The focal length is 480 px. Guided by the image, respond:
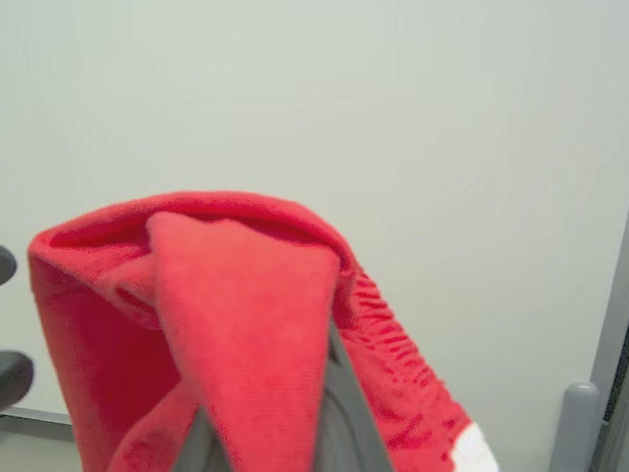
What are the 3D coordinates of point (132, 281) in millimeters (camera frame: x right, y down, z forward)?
(-38, 9, 96)

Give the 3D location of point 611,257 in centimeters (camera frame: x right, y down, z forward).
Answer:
(33.6, 2.5, 55.3)

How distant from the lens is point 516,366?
0.612 meters

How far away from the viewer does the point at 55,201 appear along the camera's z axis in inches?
25.66

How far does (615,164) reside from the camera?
523mm

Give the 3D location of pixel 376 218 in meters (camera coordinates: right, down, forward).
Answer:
(0.073, -0.019, 0.583)

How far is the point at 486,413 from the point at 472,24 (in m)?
0.478

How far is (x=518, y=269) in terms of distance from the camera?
0.574 meters

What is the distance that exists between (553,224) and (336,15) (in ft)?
1.090

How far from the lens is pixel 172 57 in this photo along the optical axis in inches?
22.27

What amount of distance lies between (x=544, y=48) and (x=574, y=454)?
20.20 inches

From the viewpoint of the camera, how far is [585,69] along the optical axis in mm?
501

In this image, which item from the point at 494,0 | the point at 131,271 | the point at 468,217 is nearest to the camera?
the point at 131,271

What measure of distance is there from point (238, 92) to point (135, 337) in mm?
492

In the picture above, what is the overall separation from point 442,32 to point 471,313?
325mm

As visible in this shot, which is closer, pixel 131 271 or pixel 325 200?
pixel 131 271

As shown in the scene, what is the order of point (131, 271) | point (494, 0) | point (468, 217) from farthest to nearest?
point (468, 217) → point (494, 0) → point (131, 271)

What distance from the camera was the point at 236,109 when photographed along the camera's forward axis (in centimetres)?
57.2

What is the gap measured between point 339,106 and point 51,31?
0.370 meters

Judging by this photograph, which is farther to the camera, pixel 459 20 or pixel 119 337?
pixel 459 20

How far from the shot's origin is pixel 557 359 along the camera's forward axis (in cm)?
60.0

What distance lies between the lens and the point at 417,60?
1.722 ft
